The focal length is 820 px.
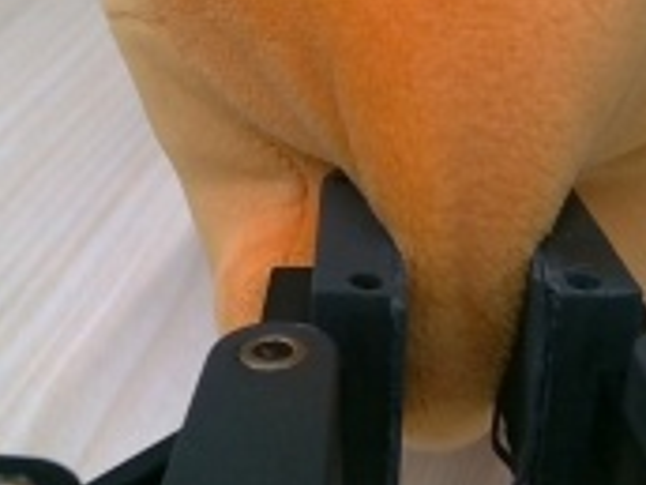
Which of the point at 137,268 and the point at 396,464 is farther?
the point at 137,268

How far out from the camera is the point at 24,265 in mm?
221

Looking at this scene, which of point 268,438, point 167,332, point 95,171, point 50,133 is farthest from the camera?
point 50,133

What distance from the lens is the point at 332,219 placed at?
0.088 metres

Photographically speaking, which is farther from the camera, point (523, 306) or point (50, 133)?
point (50, 133)

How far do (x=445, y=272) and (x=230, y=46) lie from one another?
0.108ft

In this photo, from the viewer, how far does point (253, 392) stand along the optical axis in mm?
67

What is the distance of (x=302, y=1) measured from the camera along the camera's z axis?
7.9cm

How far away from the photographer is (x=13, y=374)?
19.4 centimetres

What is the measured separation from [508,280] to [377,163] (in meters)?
0.019

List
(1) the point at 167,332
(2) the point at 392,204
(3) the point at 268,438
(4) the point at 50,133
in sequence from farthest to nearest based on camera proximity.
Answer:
1. (4) the point at 50,133
2. (1) the point at 167,332
3. (2) the point at 392,204
4. (3) the point at 268,438

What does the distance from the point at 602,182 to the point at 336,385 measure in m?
0.057

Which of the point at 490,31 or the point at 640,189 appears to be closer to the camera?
the point at 490,31

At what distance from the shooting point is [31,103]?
27.9cm

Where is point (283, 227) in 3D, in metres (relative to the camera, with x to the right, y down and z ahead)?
(-0.005, -0.002, 0.100)

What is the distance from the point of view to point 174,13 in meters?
0.086

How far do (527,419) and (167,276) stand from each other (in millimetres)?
137

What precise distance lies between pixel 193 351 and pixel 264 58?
11.1 cm

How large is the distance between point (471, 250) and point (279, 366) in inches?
1.01

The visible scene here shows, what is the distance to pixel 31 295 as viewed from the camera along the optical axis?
0.694ft

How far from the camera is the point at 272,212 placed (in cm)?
10.0

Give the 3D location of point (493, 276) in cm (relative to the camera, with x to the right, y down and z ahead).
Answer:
(1.8, 0.4, 8.6)

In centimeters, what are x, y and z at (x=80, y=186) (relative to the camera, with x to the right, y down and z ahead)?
(-6.9, -1.7, 23.9)
